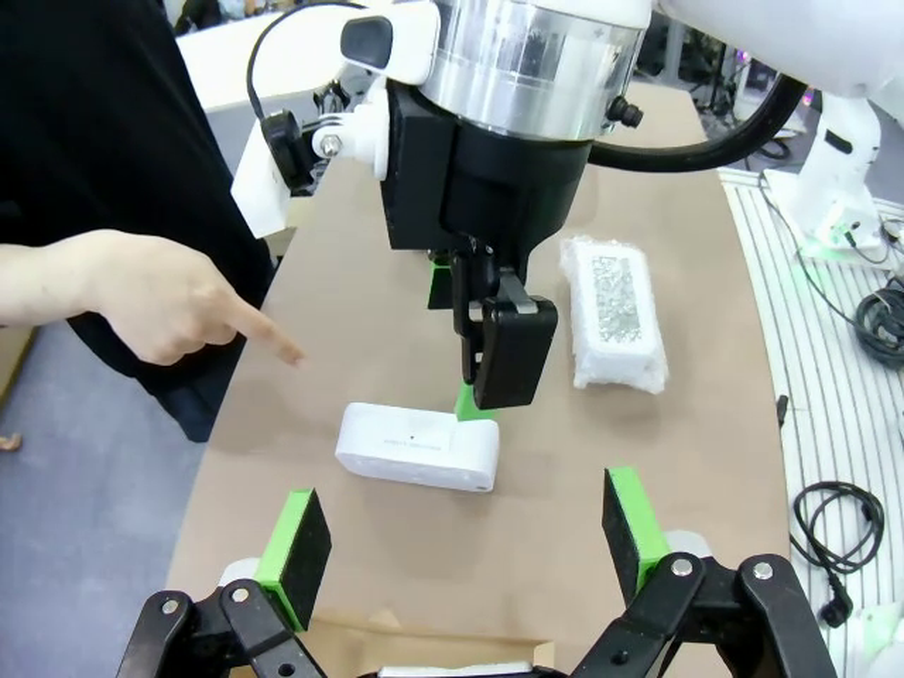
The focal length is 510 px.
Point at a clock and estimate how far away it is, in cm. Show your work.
Location: (420, 447)
Edge pixels: (340, 435), (498, 457)
Size in pixels = √((498 − 340)² + (457 − 435)²) = 160 px
True size ≈ 13.3 cm
Distance from the camera = focal length × true size ÷ size in pixels = 510 × 13.3 ÷ 160 = 42.4 cm
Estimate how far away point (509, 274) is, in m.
0.229
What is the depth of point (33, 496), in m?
1.408
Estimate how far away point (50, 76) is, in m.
0.321
